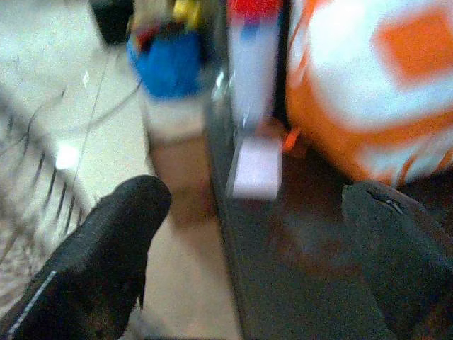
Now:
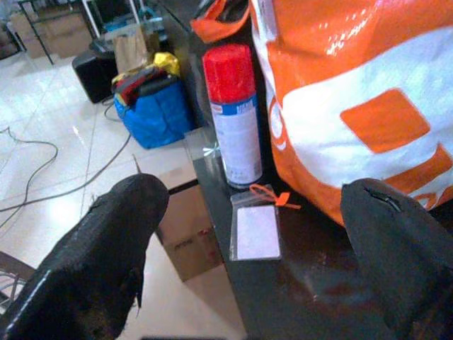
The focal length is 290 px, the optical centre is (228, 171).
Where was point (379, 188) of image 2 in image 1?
on the gripper
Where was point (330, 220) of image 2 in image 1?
[336, 169]
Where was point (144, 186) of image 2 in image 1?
on the gripper
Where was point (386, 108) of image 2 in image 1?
[428, 28]
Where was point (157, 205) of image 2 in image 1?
on the gripper
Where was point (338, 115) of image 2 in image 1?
[370, 34]
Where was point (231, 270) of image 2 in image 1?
[227, 203]
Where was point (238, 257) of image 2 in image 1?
[236, 191]
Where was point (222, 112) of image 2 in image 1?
[240, 36]
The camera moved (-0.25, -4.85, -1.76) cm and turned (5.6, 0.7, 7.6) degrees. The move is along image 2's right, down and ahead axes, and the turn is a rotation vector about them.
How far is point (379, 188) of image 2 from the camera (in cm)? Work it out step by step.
Same point in image 1: it moves with the camera, so can't triangulate
Depth by eye ~ 8.2 cm
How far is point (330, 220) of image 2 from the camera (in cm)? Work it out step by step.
Same point in image 1: (336, 169)
Lens distortion: small
Without the rotation = (336, 169) rotated by (-5.6, -0.7, -7.6) degrees = (333, 183)
Parallax in y = 183 - 220 = -37 px
Pixels from centre = 183 - 171 = 12 px
Depth = (focal length * move down - pixels from centre * move ahead) / parallax = (290 * (-4.85) - 12 * (-1.76)) / (-37) = (-1406.5 - (-21.12)) / (-37) = -1385.38 / (-37) = 37.4 cm
